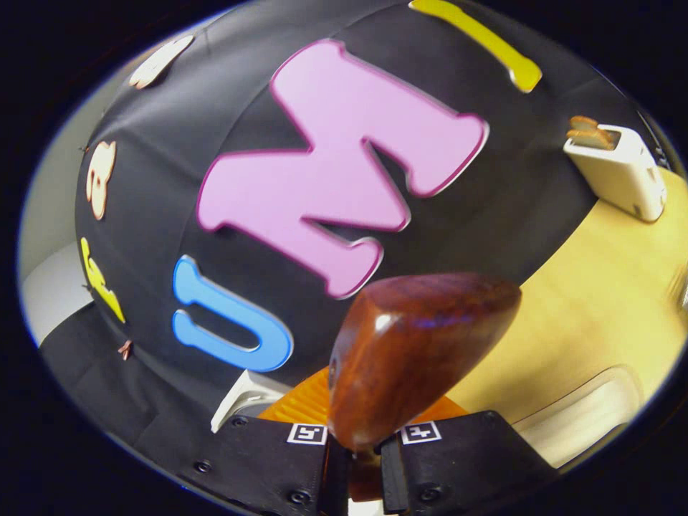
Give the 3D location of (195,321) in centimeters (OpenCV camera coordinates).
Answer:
(-34.0, 16.0, 42.8)

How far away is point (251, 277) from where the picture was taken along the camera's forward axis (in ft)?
1.201

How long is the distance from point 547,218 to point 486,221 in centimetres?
16.1

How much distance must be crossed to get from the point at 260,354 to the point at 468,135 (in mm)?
597

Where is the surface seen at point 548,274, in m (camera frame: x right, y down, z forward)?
(0.445, 0.038, 0.355)

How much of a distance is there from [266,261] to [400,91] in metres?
0.336

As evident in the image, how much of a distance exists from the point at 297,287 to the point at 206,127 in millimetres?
331

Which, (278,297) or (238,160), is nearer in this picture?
(238,160)

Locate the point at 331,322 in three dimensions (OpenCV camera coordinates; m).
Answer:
(-0.024, 0.133, 0.408)

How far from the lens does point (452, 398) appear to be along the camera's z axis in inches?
15.05

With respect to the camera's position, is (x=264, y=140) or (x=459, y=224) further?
(x=459, y=224)

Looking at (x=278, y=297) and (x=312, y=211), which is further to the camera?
(x=278, y=297)

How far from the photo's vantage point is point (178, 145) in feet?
0.874

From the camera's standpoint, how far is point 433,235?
32.1 cm

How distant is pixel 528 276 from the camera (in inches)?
14.97

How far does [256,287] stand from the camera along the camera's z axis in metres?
0.374

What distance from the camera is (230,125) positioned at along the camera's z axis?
245 millimetres

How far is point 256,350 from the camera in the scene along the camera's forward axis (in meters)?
0.451

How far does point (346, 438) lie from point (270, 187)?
0.303m

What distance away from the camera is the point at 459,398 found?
1.194 ft

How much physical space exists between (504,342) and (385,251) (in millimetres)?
352
